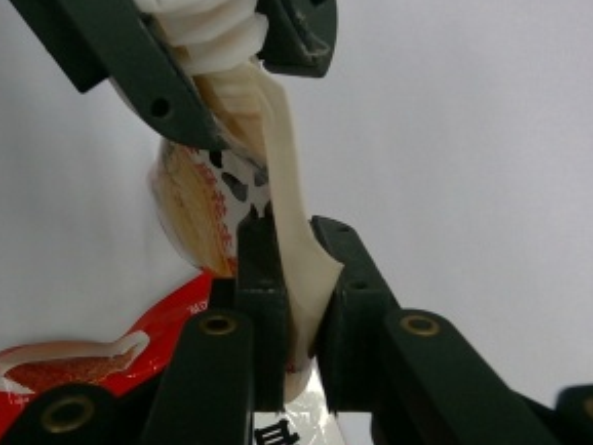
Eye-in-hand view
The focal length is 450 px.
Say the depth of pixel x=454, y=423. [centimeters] 5.1 centimeters
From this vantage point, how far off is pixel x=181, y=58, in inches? 3.2 inches
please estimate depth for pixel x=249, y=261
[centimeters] 8.5 centimeters
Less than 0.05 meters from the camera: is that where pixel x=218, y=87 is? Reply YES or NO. NO
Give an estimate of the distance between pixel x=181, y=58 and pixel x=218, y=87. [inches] 0.3 inches
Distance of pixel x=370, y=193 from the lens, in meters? 0.268 meters
